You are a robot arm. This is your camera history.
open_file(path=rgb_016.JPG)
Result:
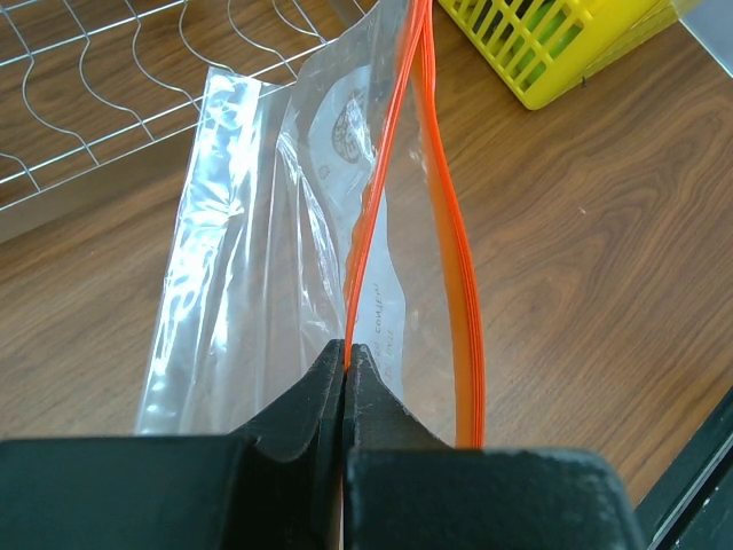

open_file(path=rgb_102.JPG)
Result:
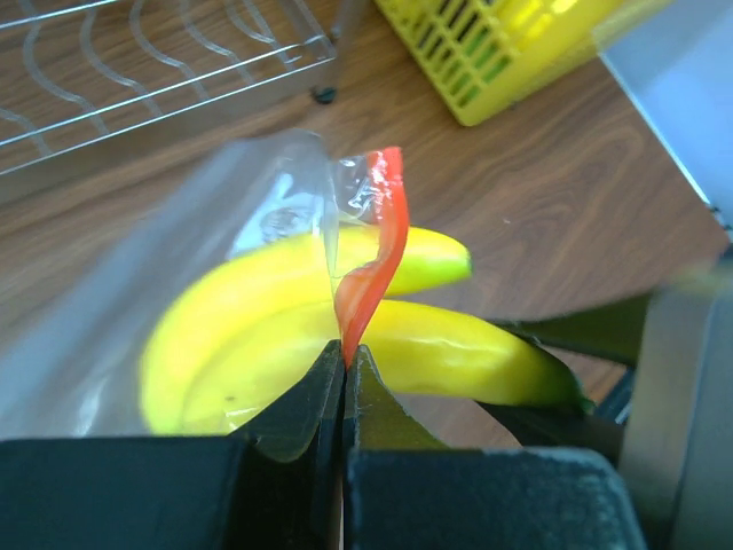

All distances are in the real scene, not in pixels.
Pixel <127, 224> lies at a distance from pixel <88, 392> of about 12.8 cm.
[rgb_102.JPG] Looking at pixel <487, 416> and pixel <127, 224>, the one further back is pixel <487, 416>.
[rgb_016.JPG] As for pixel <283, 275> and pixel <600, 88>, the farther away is pixel <600, 88>.
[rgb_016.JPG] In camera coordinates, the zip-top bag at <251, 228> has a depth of 33.9 cm.
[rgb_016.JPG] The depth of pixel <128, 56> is 36.6 cm.
